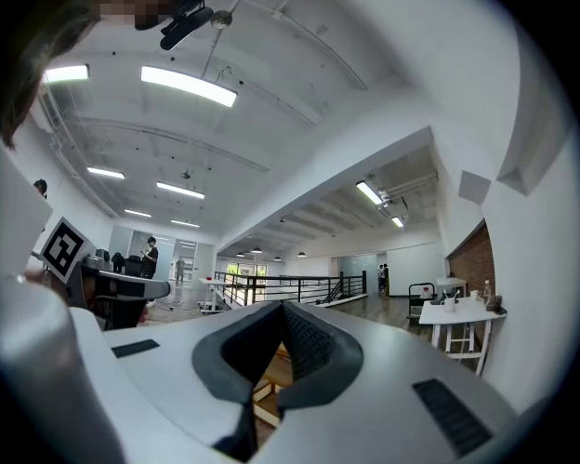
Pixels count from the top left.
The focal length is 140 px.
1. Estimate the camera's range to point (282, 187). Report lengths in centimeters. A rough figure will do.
240
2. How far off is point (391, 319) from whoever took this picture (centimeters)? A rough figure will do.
248
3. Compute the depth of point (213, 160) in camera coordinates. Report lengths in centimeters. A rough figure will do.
290
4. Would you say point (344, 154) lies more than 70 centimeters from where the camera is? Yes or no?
Yes.
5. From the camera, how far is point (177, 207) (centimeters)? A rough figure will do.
518
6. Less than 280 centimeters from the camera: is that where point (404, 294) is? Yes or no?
No.
